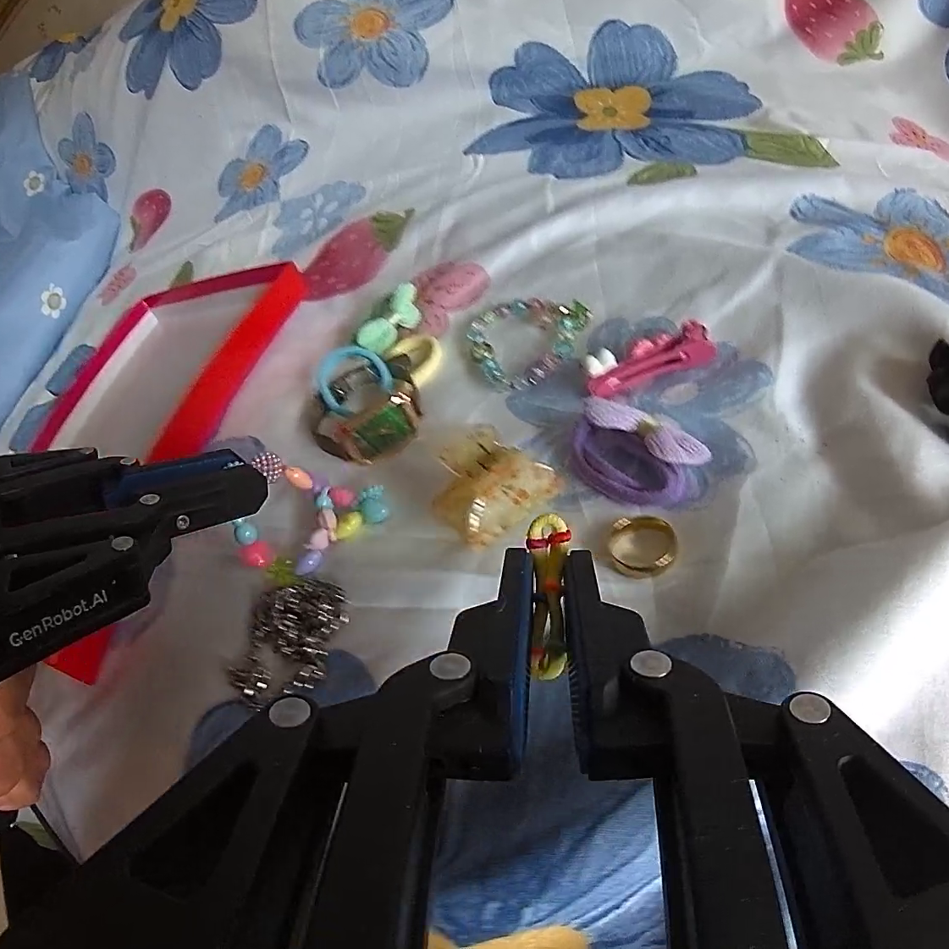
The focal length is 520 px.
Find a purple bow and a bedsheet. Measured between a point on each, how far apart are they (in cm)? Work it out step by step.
Purple bow: pixel (669, 442), depth ≈ 17.8 cm
Bedsheet: pixel (782, 102), depth ≈ 38.7 cm
Difference in the image plane ≈ 36.6 cm
Depth difference = 38.7 - 17.8 = 20.9 cm
Straight-line distance = √(difference in the image plane² + depth difference²) = √(36.6² + 20.9²) = 42.1 cm
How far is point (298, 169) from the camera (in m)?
0.50
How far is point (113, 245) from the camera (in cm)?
58.6
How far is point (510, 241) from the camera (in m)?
0.32
